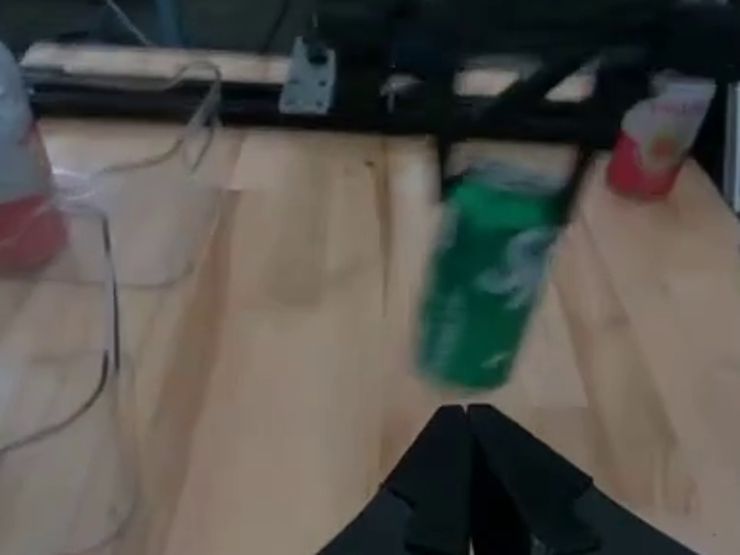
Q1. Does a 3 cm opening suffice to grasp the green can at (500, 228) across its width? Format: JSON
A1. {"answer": false}

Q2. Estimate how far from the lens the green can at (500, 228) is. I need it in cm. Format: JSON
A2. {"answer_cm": 30.5}

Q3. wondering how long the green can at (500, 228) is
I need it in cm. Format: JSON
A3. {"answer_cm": 12.4}

